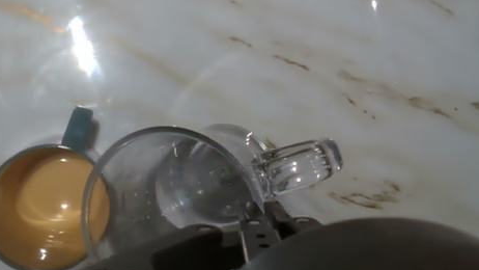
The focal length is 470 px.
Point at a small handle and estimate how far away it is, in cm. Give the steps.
Position in the image: (76, 137)
Endpoints: (71, 150), (85, 108)
Span in pixels = √((85 - 71)² + (150 - 108)²) = 44 px
True span ≈ 3.3 cm
Depth = focal length · true span / span in pixels = 470 · 3.3 / 44 = 35.2 cm
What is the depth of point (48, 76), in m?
0.408
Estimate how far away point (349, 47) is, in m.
0.456
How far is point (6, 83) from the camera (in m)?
0.402
